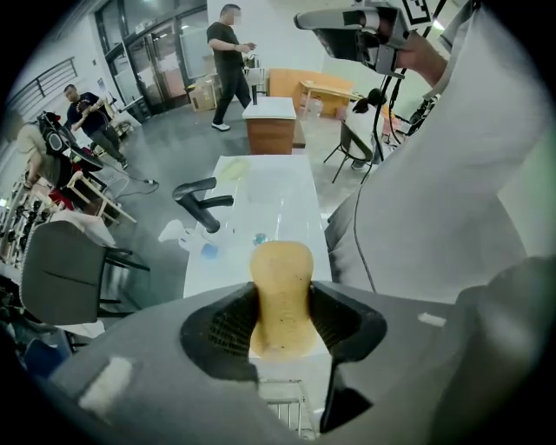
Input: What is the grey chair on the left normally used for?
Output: It is normally used for sitting on.
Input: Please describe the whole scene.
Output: This is a wide fisheye view of an indoor room with a grey floor, a white table in the middle and glass doors at the back. A few people are around the room, including a man in dark clothes standing near the back. There are chairs and assorted equipment around the sides, and black gripper jaws are in the foreground.
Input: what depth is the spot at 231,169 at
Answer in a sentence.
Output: I'd estimate 0.512 metres.
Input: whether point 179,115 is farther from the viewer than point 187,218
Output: yes
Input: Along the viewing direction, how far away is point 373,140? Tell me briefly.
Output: Estimated at 1.099 metres.
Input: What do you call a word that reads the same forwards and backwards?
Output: A word that reads the same both ways is called a palindrome.
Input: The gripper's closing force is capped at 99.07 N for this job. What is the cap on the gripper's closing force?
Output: The closing force is capped at 99.07 N.
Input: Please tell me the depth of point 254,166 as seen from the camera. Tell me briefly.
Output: Roughly 0.526 metres from the viewpoint.
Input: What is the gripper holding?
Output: A yellowish, sponge-like object
